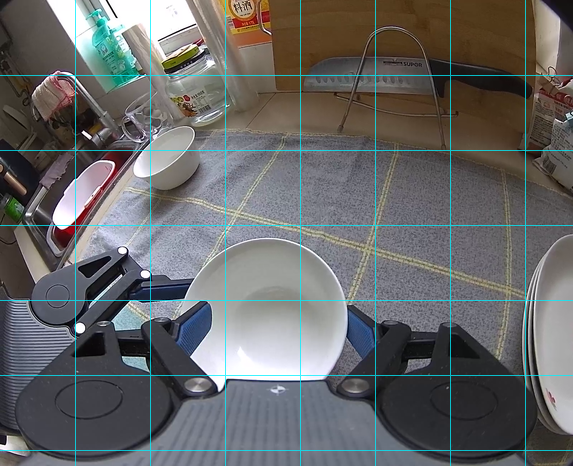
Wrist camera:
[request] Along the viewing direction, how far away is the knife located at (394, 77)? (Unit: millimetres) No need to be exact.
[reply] 245 mm
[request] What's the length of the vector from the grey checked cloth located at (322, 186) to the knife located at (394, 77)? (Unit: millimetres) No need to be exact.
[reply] 164 mm
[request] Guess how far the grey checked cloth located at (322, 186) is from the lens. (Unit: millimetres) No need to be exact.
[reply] 289 mm
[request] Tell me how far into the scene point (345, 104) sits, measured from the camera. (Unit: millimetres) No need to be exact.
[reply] 372 mm
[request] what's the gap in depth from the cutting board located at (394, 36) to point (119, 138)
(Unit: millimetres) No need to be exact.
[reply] 383 mm
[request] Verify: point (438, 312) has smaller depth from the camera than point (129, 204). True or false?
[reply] True
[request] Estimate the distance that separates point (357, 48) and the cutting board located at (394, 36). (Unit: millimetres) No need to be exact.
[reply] 51 mm
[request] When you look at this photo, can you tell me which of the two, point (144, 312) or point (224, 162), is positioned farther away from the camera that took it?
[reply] Point (224, 162)
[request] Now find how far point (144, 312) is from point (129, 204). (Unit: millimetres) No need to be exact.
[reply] 211 mm
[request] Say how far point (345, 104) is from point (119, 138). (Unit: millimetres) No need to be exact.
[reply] 590 mm
